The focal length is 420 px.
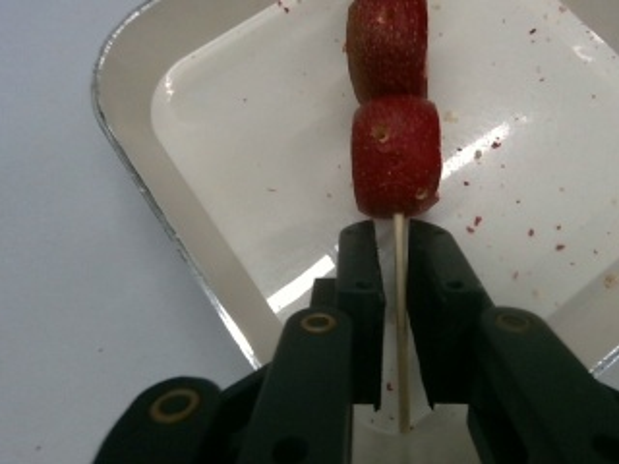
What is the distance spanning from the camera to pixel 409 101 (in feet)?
0.28

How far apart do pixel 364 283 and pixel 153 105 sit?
96mm

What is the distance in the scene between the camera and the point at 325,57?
0.438 feet

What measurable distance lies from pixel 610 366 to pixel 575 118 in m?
0.07

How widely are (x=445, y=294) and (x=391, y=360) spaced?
0.109 ft

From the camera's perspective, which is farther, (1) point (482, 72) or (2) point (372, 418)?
(1) point (482, 72)

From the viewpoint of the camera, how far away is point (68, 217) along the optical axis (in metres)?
0.13

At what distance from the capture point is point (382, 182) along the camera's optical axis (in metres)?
0.09

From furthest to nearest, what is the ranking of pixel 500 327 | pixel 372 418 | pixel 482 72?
pixel 482 72
pixel 372 418
pixel 500 327

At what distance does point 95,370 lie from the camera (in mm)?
117

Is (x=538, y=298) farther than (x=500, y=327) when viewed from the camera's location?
Yes

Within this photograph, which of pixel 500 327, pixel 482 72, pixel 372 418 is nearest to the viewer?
pixel 500 327

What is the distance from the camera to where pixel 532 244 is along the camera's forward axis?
111mm

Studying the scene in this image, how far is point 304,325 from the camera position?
67 mm

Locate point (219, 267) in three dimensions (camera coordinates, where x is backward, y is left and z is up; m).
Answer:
(-0.112, 0.023, -0.009)

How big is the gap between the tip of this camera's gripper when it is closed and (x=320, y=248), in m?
0.02

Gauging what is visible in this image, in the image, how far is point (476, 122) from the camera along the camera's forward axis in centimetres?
12.2

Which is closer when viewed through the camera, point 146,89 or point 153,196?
point 153,196

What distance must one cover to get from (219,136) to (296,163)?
0.03 meters

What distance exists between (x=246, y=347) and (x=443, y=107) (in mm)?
89

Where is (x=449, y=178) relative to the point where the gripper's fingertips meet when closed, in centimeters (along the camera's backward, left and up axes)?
(-0.7, -2.0, 2.2)

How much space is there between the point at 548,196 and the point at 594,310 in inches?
1.32

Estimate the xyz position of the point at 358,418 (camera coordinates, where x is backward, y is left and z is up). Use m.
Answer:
(-0.105, -0.013, -0.047)

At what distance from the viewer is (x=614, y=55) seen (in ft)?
0.41

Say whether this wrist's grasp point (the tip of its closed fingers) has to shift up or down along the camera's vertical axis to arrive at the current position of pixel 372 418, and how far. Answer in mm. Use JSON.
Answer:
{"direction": "down", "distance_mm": 41}

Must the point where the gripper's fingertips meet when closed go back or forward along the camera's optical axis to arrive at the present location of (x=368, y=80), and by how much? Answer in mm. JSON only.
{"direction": "back", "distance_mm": 20}

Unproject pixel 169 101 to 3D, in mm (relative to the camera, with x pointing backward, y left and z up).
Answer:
(-135, 44, 41)
